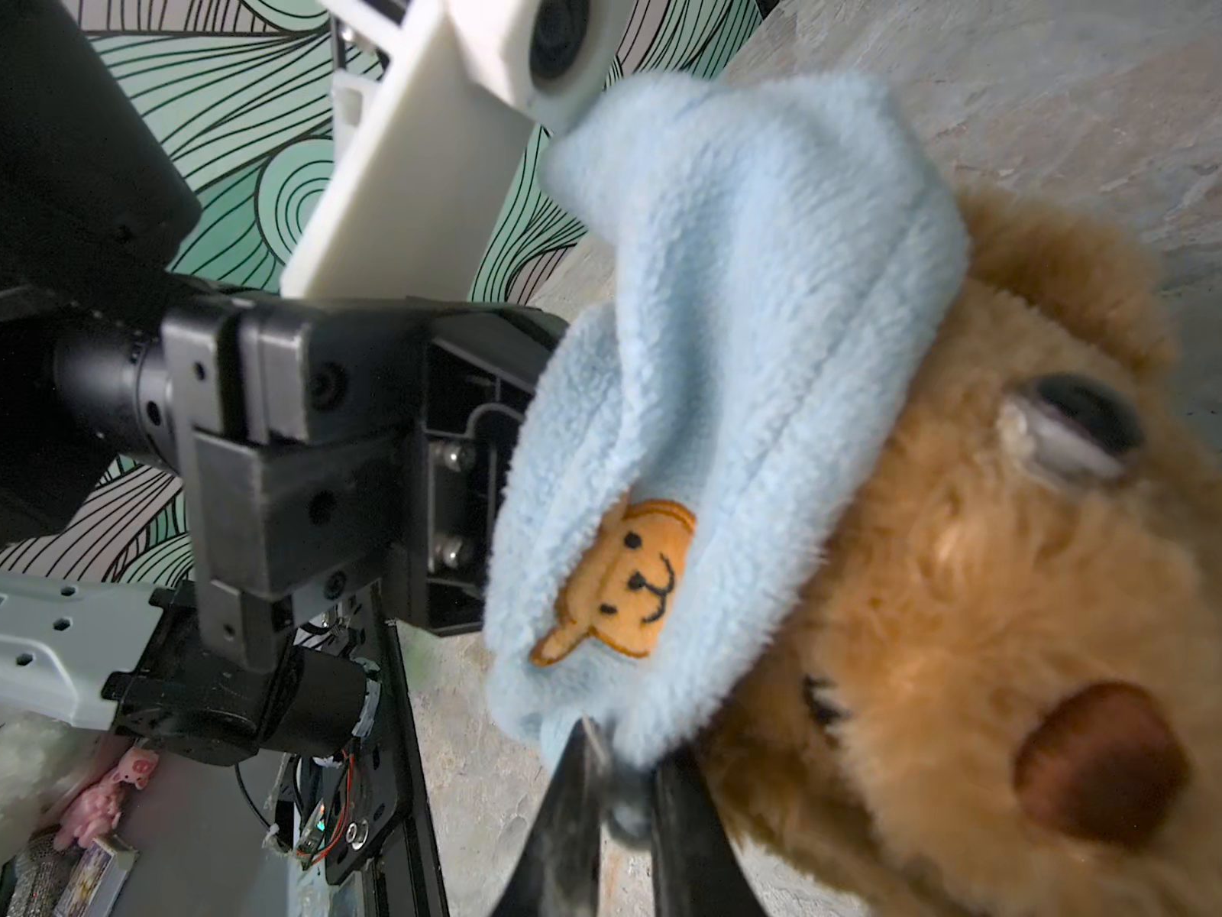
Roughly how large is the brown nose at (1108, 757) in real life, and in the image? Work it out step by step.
Physical span ≈ 1.7 cm
Edges: (1059, 831), (1150, 695)
Span in pixels = √((1150 - 1059)² + (831 - 695)²) = 164 px
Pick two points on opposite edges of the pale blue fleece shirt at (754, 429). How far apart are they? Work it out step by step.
Physical span ≈ 4.7 cm
Edges: (534, 397), (880, 448)
Span in pixels = √((880 - 534)² + (448 - 397)²) = 350 px
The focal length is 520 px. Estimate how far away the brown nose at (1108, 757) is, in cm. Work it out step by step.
Depth = focal length · physical span / span in pixels = 520 · 1.7 / 164 = 5.4 cm
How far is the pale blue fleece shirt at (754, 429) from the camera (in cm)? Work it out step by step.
Depth = focal length · physical span / span in pixels = 520 · 4.7 / 350 = 7.0 cm
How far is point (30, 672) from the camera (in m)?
0.24
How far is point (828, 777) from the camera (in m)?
0.07
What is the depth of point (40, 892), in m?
0.53
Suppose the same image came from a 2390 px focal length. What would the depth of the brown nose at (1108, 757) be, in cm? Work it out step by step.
Depth = focal length · physical span / span in pixels = 2390 · 1.7 / 164 = 24.8 cm
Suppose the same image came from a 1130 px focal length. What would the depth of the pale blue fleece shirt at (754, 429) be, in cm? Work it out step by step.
Depth = focal length · physical span / span in pixels = 1130 · 4.7 / 350 = 15.2 cm
